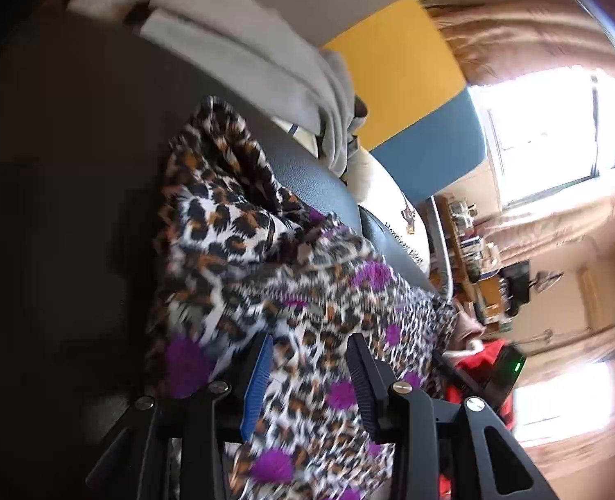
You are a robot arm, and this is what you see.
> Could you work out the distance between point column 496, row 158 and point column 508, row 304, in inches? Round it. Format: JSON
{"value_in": 74}
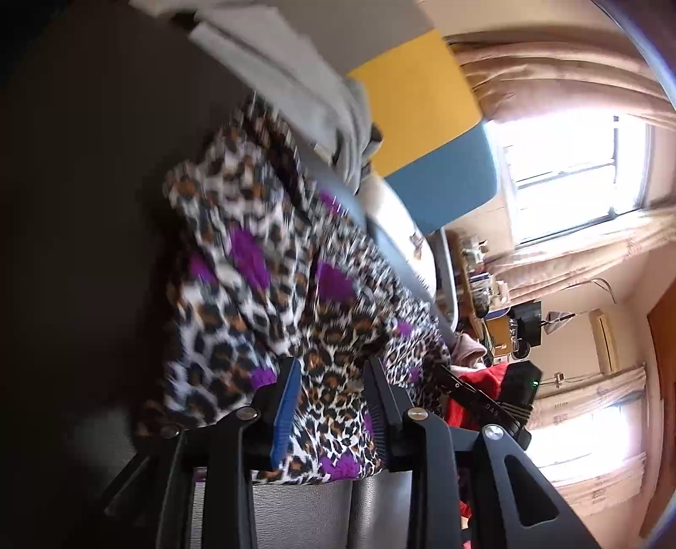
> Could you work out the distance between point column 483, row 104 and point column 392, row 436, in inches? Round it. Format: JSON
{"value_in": 43}
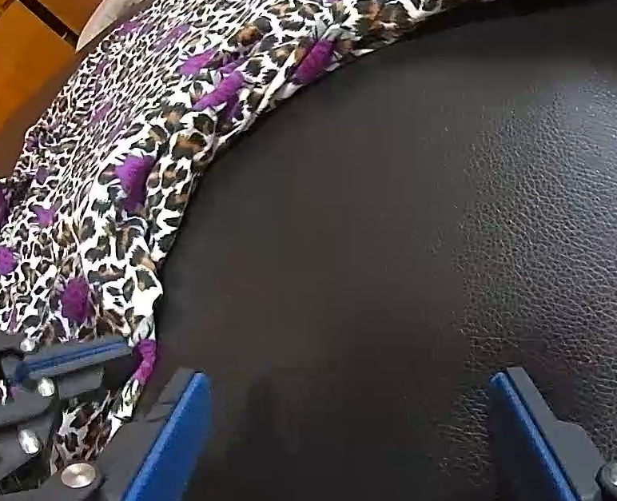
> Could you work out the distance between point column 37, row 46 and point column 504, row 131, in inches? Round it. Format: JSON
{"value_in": 58}
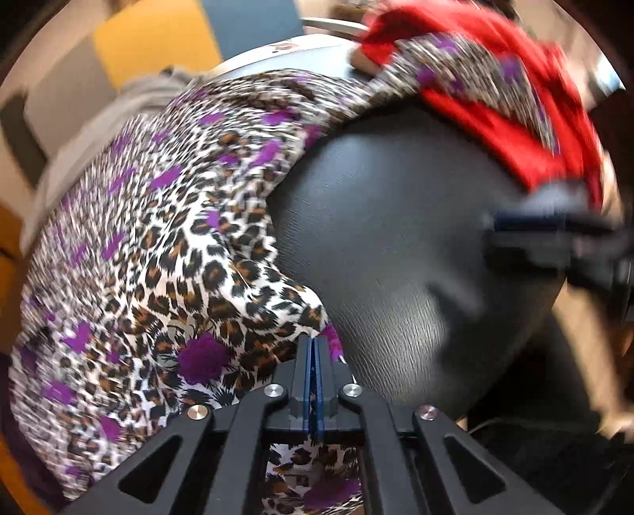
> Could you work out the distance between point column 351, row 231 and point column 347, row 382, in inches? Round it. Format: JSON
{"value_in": 6}
